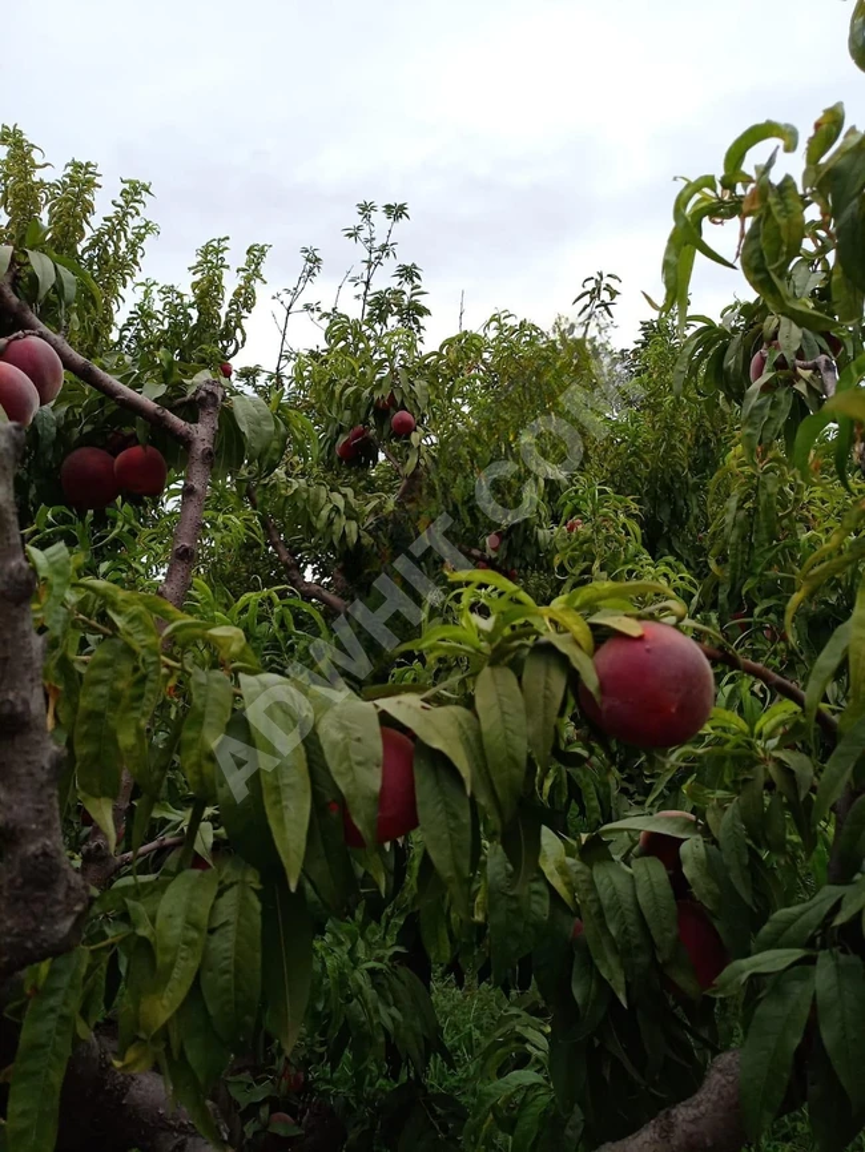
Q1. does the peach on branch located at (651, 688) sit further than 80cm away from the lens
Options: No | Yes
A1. Yes

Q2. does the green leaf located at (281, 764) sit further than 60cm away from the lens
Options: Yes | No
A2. Yes

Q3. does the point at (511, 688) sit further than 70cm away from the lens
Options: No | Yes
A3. Yes

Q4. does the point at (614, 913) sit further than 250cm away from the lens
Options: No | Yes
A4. No

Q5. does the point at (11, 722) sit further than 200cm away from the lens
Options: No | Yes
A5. No

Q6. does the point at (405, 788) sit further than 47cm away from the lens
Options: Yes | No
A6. Yes

